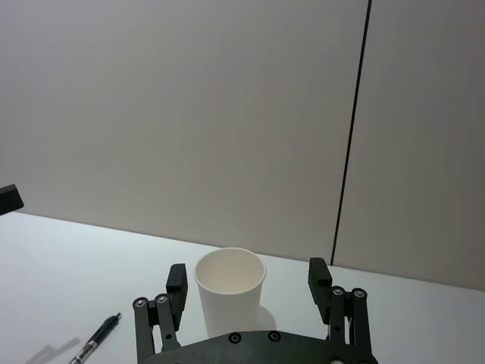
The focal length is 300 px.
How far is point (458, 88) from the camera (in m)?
0.384
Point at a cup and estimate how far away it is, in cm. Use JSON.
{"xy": [229, 274], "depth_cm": 41.0}
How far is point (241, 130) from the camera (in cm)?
49.3
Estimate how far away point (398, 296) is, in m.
0.479
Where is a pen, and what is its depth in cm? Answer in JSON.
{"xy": [111, 321], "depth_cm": 41.9}
